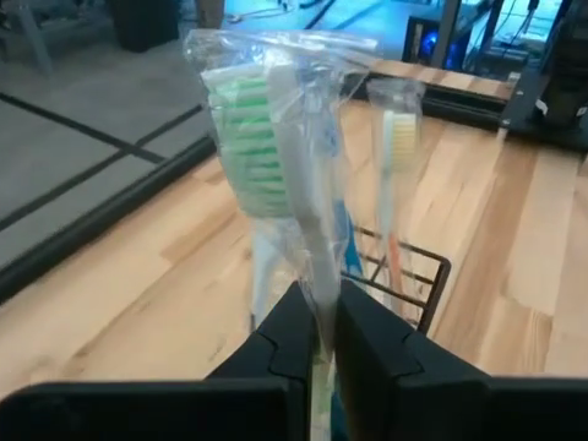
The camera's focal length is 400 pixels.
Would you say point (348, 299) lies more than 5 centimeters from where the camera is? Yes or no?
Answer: yes
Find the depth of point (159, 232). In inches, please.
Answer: I'd say 15.9 inches.
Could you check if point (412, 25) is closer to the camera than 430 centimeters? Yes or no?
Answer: yes
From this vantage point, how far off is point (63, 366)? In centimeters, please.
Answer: 29.2 centimeters.
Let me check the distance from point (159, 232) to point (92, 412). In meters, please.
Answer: ~0.388 meters
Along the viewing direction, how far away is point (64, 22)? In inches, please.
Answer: About 122.7 inches from the camera.
